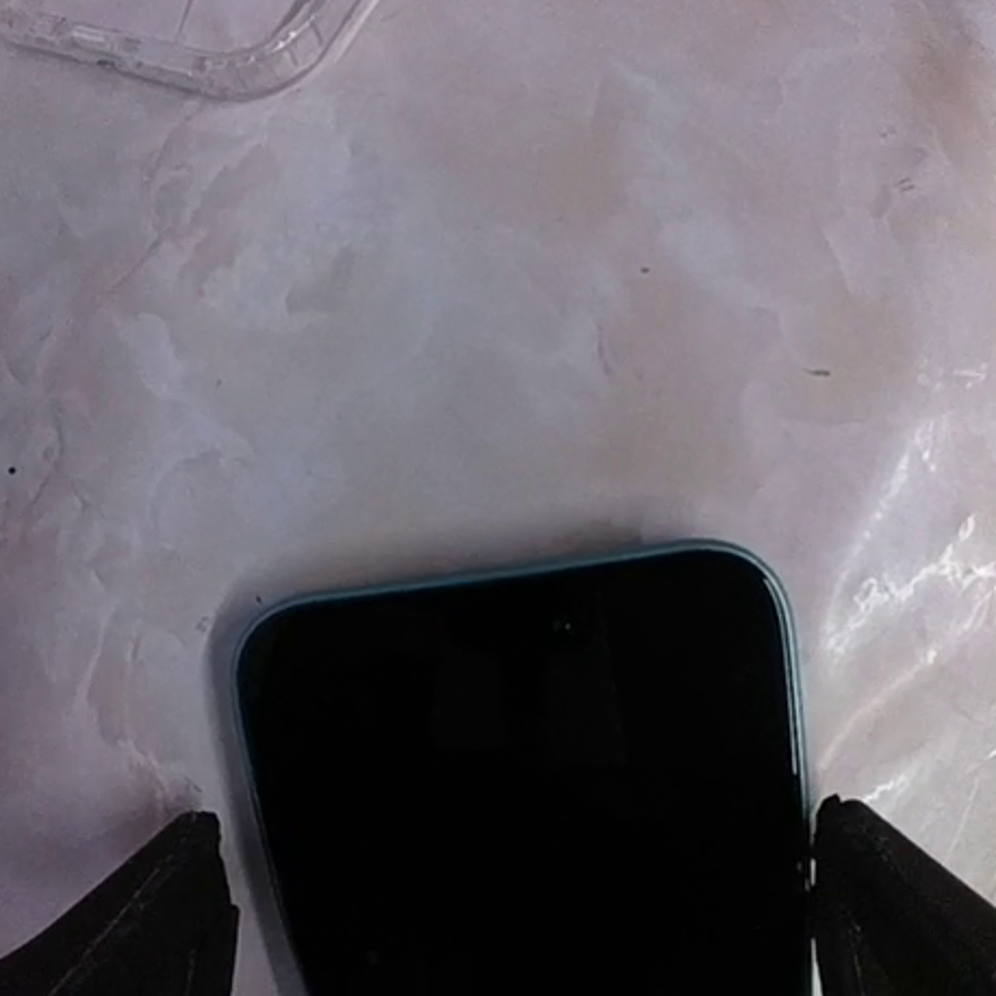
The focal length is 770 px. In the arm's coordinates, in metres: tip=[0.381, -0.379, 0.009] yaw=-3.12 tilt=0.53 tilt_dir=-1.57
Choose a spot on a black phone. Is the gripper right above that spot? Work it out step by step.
Black phone: pixel (530, 784)
Where the gripper would land: (519, 856)
Offset right in the picture ≈ 0.001 m
Offset up in the picture ≈ 0.011 m
Picture right, in the arm's axes = (cos(yaw), sin(yaw)) = (cos(-3.12), sin(-3.12)) = (-1.000, -0.022)
Picture up, in the arm's axes = (-sin(yaw), cos(yaw)) = (0.022, -1.000)
Move = offset right × picture right + offset up × picture up = 0.001 × (-1.000, -0.022) + 0.011 × (0.022, -1.000) = (-0.001, -0.011) m
Goal = tip + move = (0.381, -0.379) + (-0.001, -0.011) = (0.380, -0.390) m
Distance to move = √((-0.001)² + (-0.011)²) = 0.011 m
Lined up (within 0.02 m)? 0.011 < 0.02, so yes
